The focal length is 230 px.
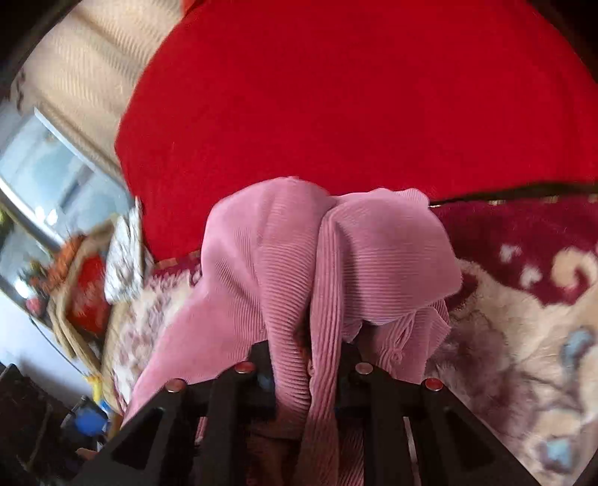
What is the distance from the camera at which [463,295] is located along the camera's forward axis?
12.8cm

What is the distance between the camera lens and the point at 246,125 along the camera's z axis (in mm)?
285

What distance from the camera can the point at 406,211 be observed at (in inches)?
3.86

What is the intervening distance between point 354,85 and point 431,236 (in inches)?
7.82

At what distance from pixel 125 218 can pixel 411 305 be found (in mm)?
924

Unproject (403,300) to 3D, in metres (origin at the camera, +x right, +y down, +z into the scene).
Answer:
(0.042, 0.015, 0.088)

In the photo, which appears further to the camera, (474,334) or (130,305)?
(130,305)

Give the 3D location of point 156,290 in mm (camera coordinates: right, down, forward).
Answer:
(-368, 69, 492)

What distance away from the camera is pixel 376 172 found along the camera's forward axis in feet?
0.714

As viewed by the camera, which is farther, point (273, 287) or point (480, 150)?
point (480, 150)

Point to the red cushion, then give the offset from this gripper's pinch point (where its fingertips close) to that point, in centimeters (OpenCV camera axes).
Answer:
[355,94], offset (5.5, -21.6, 6.1)

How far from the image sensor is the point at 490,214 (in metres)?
0.143

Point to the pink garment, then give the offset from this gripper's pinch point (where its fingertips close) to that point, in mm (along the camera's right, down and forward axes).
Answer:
(299, 262), offset (-2, -37, -38)

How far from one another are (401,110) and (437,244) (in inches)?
6.47

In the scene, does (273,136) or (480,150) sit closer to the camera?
(480,150)

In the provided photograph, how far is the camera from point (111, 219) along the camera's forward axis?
0.764 meters

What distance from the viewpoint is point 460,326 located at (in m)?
0.119

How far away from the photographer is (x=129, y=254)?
611 mm
